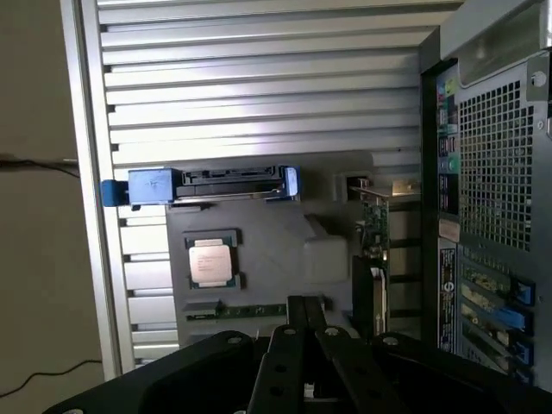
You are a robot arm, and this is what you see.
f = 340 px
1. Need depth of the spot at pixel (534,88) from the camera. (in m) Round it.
Around 0.20 metres.
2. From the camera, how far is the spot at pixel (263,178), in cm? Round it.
20 centimetres from the camera.
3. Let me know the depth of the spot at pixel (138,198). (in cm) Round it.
I'd say 19 centimetres.
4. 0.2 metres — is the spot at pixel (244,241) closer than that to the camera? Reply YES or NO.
NO
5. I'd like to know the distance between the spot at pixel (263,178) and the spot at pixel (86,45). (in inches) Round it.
My estimate is 11 inches.
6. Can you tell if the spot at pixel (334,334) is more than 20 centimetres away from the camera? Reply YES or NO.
NO
